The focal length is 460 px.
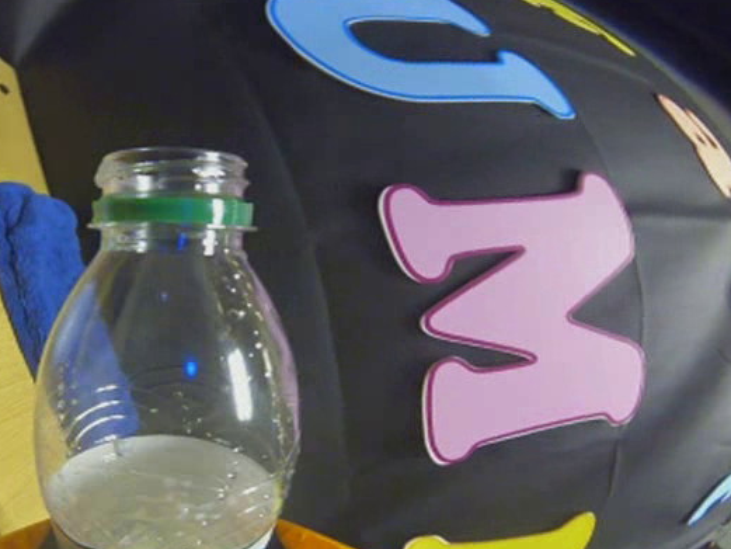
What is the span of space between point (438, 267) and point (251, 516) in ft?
1.350

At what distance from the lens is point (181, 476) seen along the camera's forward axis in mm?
75

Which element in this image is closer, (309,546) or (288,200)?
(309,546)

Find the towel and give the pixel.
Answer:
(30, 260)

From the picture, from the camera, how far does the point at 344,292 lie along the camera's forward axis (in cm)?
48.4

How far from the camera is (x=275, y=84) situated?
1.513 ft

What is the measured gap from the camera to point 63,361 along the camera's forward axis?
2.88 inches

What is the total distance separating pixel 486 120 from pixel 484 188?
94 mm

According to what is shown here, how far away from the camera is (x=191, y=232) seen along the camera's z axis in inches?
3.37

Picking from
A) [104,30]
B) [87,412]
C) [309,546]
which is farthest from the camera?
[104,30]

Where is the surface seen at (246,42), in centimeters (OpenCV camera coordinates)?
(-9.5, -30.0, 43.9)

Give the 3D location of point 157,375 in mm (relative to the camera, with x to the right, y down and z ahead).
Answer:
(-38, 21, 74)

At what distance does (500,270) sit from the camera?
0.492 metres

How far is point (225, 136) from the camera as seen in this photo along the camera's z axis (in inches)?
18.32

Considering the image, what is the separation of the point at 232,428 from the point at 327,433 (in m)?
0.459

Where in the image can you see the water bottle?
[166,407]

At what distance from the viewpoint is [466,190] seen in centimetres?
48.5

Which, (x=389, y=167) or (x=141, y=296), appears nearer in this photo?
(x=141, y=296)

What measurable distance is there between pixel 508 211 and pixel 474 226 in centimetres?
4.9
